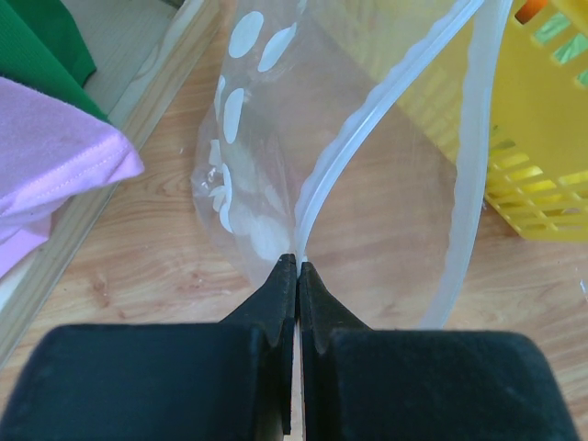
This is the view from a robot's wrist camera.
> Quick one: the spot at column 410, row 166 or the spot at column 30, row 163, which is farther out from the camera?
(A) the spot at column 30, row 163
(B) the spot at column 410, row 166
(B) the spot at column 410, row 166
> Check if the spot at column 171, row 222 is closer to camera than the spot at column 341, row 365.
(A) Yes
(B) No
(B) No
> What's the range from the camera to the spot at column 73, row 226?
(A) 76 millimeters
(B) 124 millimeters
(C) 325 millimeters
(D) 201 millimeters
(C) 325 millimeters
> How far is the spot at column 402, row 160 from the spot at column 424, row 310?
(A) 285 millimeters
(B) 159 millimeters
(B) 159 millimeters
